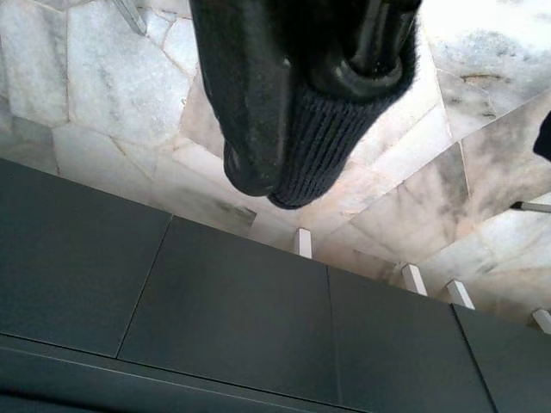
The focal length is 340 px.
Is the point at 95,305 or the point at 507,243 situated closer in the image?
the point at 95,305

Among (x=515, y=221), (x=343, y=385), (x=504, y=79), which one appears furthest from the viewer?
(x=515, y=221)

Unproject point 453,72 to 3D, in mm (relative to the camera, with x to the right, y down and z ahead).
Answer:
(357, -275, 681)

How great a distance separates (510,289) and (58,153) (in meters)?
1.385

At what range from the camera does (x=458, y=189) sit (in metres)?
0.861

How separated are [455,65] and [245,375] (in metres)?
0.680

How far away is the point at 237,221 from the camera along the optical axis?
941 mm

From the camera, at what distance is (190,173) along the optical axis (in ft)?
2.776

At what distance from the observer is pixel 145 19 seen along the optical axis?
649 millimetres

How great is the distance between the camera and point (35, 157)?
2.742 ft

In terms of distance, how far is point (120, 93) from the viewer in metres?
0.735

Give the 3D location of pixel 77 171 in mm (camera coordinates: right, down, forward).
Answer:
(-490, -97, 856)

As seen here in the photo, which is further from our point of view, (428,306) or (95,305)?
(428,306)

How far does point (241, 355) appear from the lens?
51.1 cm

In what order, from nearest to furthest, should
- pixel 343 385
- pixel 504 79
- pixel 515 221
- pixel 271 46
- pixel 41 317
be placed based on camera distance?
pixel 271 46, pixel 41 317, pixel 343 385, pixel 504 79, pixel 515 221

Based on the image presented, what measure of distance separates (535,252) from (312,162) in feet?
3.981

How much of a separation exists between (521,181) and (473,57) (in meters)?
0.369

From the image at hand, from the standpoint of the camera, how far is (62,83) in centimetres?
72.8

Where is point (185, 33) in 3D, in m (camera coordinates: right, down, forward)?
(-0.171, -0.342, 0.660)

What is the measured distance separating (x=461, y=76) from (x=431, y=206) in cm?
33.8

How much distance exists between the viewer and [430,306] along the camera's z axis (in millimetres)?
801

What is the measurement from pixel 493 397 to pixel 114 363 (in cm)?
69.9

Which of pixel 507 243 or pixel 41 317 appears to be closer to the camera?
pixel 41 317
